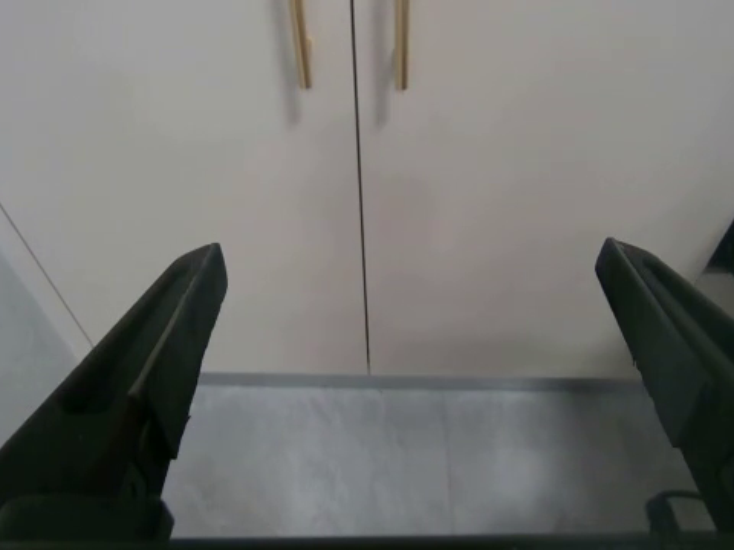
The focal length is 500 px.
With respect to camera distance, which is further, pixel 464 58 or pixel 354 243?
pixel 354 243

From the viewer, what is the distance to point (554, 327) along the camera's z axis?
61.1cm

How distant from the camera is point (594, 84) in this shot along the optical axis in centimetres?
39.9

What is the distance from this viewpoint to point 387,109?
422 millimetres

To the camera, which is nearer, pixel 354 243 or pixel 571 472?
pixel 354 243

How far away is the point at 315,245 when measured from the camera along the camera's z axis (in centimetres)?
53.3

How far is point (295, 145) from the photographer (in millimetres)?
450

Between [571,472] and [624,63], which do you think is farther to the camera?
[571,472]

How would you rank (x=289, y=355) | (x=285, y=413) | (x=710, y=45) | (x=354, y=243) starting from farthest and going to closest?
(x=285, y=413)
(x=289, y=355)
(x=354, y=243)
(x=710, y=45)

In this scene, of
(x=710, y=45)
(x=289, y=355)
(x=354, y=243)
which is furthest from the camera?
(x=289, y=355)

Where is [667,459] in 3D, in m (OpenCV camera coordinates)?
(0.429, 0.263, 0.702)

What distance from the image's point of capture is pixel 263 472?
0.72 m

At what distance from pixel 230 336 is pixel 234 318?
0.123ft

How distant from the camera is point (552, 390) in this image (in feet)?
2.59

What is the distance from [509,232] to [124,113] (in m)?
0.37

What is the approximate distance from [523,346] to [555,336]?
0.04 metres

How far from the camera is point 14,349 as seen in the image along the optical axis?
58.5 centimetres

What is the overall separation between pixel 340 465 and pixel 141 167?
48.6 centimetres

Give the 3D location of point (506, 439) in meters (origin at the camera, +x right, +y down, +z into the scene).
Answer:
(0.207, 0.244, 0.740)

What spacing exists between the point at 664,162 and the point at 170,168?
450 millimetres

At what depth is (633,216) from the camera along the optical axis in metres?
0.49

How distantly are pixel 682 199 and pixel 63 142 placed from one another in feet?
1.89

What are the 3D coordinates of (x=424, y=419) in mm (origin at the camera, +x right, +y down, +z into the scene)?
(88, 223, 771)
